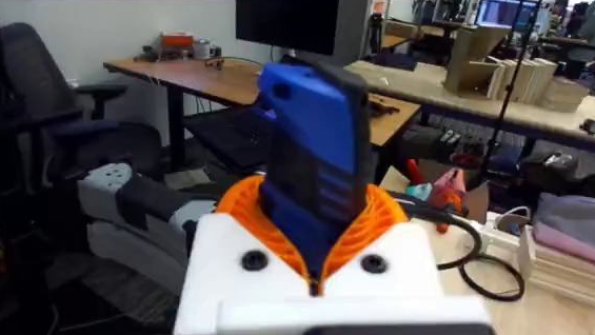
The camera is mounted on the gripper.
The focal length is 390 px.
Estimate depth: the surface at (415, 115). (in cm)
The camera is 163 centimeters from the surface at (415, 115).

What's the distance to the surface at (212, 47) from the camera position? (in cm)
Looks like 198 centimeters.

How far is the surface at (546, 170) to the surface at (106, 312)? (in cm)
Roughly 234 centimeters in a straight line.

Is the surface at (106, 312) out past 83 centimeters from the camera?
Yep.

